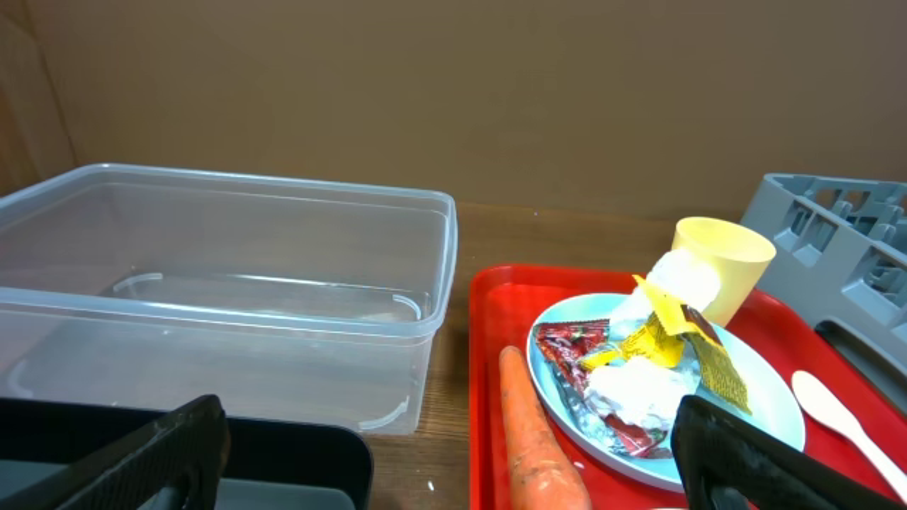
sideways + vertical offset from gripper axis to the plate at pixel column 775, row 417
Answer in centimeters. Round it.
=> It's 22 centimeters to the right and 16 centimeters down.
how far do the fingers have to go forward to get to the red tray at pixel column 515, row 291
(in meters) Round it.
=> Approx. 0.31 meters.
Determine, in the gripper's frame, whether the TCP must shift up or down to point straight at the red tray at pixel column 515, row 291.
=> Go down.
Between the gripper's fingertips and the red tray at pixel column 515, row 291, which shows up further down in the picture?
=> The gripper's fingertips are further down in the picture.
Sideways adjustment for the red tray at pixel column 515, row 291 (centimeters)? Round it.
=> Just about 6 centimeters to the right.
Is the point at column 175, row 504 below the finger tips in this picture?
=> Yes.
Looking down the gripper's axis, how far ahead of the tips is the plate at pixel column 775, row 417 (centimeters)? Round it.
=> Estimated 16 centimeters.
